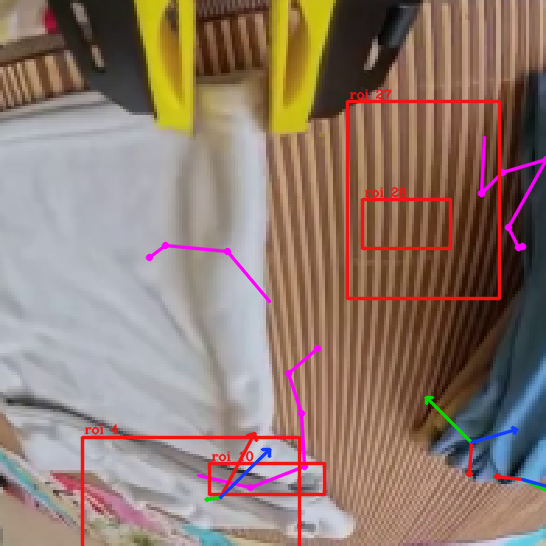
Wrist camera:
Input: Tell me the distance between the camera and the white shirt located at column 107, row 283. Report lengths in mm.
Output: 265
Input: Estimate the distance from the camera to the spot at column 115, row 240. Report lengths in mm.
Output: 237
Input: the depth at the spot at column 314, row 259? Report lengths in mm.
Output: 220
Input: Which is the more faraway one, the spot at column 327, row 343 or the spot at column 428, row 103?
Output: spot at column 327, row 343
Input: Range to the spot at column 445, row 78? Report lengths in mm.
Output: 145
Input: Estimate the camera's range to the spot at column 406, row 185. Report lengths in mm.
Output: 183
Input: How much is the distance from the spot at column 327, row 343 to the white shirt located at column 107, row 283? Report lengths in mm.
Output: 154
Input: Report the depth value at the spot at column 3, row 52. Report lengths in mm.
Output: 163
